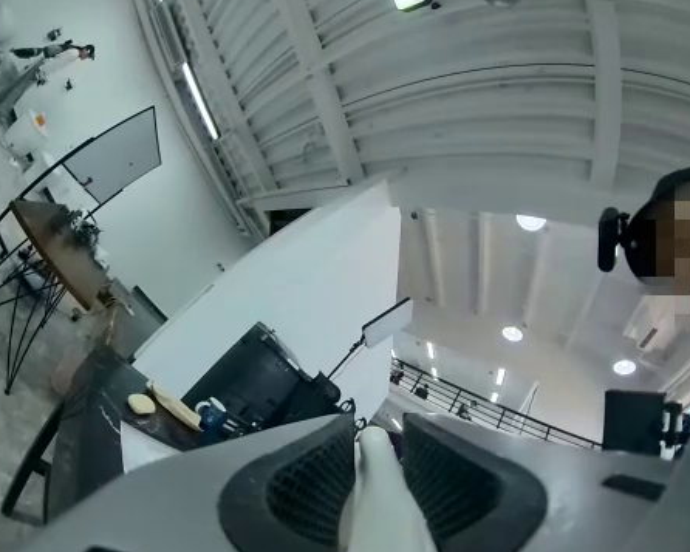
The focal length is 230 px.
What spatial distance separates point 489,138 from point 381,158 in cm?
92.1

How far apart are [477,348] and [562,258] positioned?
308.2 cm

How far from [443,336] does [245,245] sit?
5449 mm

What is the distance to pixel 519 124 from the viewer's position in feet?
3.484

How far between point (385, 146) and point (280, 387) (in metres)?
2.058

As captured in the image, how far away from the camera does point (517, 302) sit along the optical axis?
4.778m

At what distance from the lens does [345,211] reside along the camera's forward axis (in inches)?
61.69

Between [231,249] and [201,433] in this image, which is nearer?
[201,433]

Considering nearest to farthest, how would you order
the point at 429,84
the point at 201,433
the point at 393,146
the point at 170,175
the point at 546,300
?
the point at 201,433
the point at 429,84
the point at 393,146
the point at 170,175
the point at 546,300

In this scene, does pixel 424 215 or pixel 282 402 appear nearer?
pixel 282 402

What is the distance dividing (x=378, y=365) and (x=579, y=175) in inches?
143.84

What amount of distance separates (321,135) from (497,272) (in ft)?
15.763

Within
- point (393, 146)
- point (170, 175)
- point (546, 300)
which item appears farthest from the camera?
point (546, 300)

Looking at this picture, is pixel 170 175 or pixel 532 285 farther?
pixel 532 285

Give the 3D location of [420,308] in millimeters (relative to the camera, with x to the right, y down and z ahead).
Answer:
(2272, 978, 6806)

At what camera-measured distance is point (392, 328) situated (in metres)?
1.571

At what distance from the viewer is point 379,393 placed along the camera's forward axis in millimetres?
3956

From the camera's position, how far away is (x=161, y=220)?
11.142ft

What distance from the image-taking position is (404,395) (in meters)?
4.860

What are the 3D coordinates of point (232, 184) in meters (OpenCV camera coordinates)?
(-2.000, -1.631, 3.938)

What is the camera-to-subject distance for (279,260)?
4.508 feet

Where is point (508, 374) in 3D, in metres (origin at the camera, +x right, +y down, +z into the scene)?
(3.994, 2.411, 4.621)

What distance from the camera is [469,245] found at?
494.3cm
